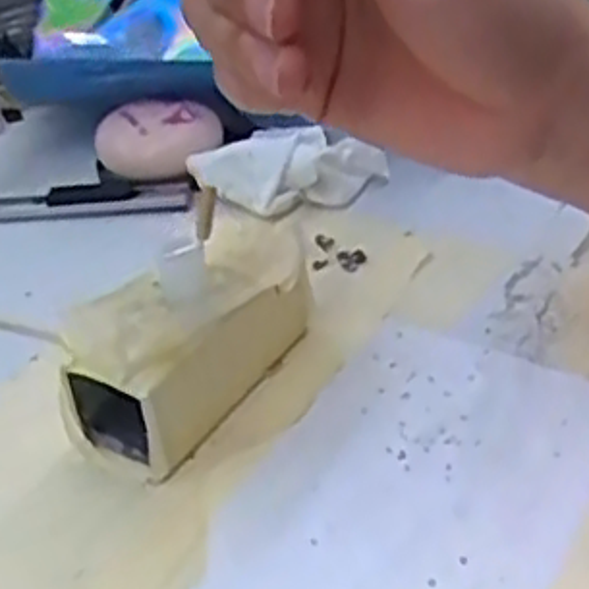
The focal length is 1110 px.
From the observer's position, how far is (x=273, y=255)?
33.1 cm

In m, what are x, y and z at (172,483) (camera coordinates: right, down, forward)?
(-0.033, 0.052, 0.306)

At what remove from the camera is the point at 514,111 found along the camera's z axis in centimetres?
27.8

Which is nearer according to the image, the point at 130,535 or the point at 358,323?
the point at 130,535

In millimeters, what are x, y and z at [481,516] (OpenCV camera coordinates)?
(48, 57, 285)

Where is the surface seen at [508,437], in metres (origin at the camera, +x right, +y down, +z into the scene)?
(0.060, 0.040, 0.307)

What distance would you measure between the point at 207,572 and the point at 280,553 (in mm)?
19

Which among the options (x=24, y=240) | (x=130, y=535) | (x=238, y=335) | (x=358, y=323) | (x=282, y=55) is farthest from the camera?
(x=24, y=240)

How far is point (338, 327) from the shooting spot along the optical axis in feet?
1.172

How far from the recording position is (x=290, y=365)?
0.342 metres

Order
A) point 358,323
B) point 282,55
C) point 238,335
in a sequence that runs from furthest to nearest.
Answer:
1. point 358,323
2. point 238,335
3. point 282,55

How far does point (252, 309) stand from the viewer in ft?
1.057

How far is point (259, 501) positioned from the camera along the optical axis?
294 mm

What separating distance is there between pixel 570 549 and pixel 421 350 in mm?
89

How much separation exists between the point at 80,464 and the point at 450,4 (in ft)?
0.532

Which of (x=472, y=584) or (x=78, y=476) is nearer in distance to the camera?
(x=472, y=584)

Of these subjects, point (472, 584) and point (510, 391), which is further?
point (510, 391)

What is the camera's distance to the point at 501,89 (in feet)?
0.900

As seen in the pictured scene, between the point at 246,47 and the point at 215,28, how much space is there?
0.013 m

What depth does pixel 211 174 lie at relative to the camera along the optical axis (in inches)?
16.42

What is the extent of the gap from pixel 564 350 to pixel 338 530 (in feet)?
0.318

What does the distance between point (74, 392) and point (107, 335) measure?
2.1 cm

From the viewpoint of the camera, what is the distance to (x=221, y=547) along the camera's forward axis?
28.2cm
